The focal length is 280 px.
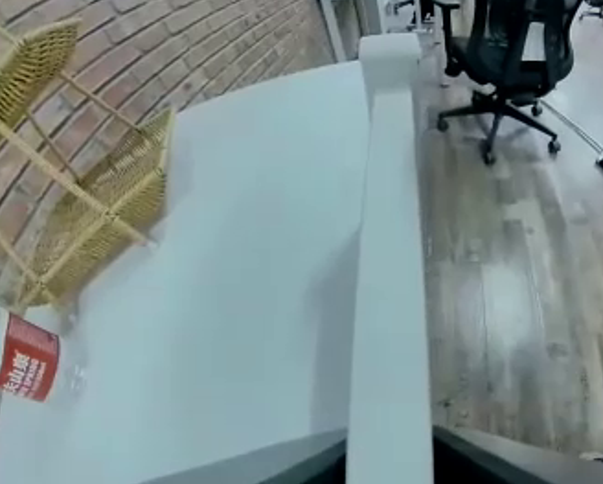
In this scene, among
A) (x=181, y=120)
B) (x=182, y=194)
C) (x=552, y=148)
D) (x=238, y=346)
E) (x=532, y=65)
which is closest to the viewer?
(x=238, y=346)

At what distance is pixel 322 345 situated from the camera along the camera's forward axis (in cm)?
16.0

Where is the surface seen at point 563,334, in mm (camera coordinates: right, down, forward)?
(821, 277, 591)

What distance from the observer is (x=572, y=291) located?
0.65 m

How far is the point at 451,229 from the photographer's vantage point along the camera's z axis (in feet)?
3.33

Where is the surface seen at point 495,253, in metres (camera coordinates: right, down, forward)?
(0.712, 0.021, 0.869)

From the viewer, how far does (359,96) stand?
1.081 feet

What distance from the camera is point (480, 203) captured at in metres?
1.03

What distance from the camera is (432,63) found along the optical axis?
2.10 metres

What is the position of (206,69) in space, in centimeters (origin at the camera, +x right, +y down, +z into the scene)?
(-32.2, -54.3, 87.1)

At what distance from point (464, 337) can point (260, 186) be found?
80.5 cm

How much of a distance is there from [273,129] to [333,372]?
0.963 feet

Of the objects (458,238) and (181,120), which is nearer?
(181,120)

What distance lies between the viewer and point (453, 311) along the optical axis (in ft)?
2.67

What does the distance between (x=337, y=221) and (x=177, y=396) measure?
17.1cm

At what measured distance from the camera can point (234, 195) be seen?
0.942 ft

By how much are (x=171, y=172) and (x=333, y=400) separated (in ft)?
1.19

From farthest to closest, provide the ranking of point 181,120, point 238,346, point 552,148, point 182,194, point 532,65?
point 552,148, point 532,65, point 181,120, point 182,194, point 238,346

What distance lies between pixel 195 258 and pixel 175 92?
2.368ft

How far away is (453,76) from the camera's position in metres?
1.14

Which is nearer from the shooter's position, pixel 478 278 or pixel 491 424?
pixel 491 424

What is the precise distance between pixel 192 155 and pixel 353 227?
287 mm

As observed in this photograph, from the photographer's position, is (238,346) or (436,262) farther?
(436,262)
